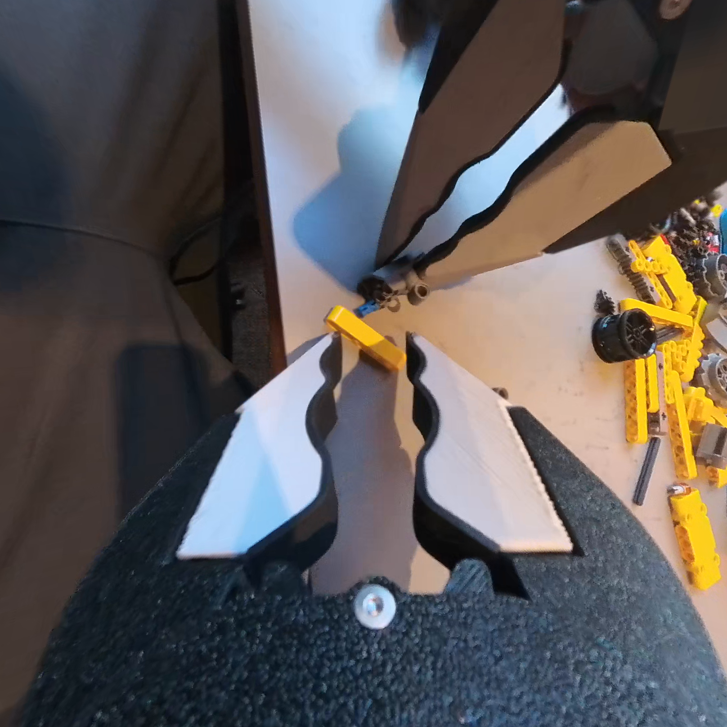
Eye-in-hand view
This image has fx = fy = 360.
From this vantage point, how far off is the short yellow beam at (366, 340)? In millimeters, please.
157 mm.
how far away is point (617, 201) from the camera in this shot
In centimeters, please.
11.0 cm.
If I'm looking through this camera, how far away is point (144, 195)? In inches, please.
9.0 in.
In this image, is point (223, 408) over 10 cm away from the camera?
Yes.
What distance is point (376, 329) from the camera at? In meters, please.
0.167 m.
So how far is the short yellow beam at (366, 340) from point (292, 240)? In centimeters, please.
5.3 cm.
